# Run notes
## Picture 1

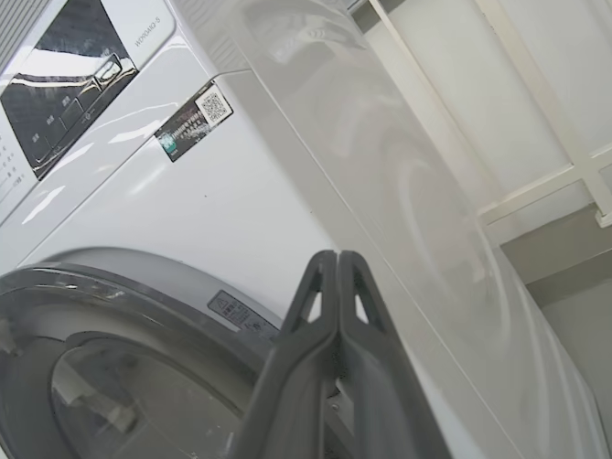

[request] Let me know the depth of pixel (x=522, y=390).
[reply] about 0.461 metres
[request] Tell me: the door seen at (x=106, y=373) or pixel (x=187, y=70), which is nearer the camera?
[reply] pixel (x=187, y=70)
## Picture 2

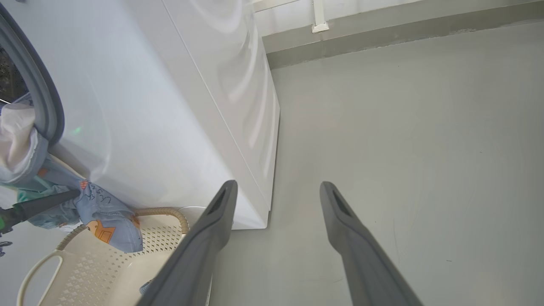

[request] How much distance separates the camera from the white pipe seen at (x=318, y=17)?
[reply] about 0.829 metres
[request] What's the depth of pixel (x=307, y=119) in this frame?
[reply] about 0.625 metres
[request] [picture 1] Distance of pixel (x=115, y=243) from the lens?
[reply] about 0.371 metres
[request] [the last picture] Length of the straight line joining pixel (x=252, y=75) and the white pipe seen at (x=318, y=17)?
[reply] about 0.614 metres
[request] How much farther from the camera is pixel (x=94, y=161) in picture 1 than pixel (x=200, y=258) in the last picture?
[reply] 0.286 metres
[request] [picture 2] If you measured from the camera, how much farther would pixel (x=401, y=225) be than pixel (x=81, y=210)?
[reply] about 0.054 metres
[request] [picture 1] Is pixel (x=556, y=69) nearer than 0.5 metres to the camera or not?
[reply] no
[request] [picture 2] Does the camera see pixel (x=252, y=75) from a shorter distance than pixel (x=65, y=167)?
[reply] no
